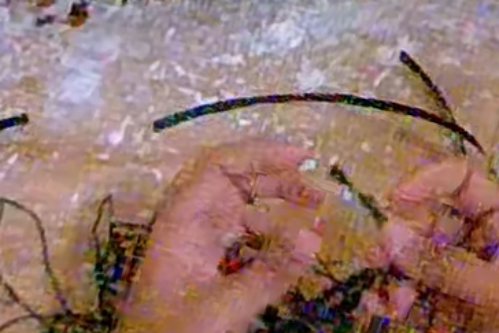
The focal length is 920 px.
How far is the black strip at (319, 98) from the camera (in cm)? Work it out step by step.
Edge pixels: (153, 123), (478, 141)
Physical size: about 20.1 cm
Apparent size = sqrt((478 - 153)^2 + (141 - 123)^2) = 325 px
Distance = focal length * physical size / apparent size = 920 * 20.1 / 325 = 56.9 cm
